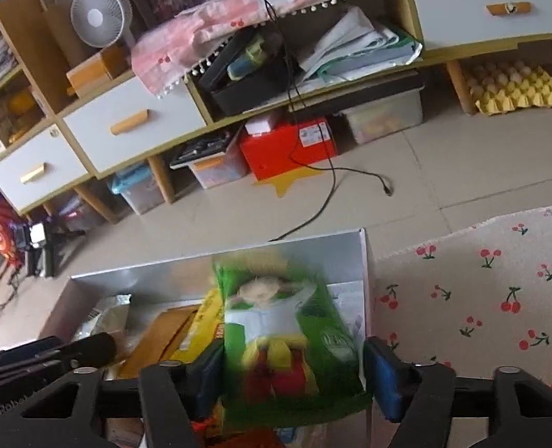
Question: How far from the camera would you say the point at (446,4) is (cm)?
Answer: 68.6 cm.

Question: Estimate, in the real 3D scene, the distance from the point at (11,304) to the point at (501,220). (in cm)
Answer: 137.9 cm.

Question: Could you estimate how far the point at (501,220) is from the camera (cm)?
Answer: 22.8 cm.

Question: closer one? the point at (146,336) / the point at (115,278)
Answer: The point at (146,336).

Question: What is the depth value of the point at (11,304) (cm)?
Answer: 108.1 cm.

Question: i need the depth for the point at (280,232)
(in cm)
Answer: 82.6 cm.

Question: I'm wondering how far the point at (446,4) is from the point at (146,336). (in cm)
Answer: 84.0 cm.

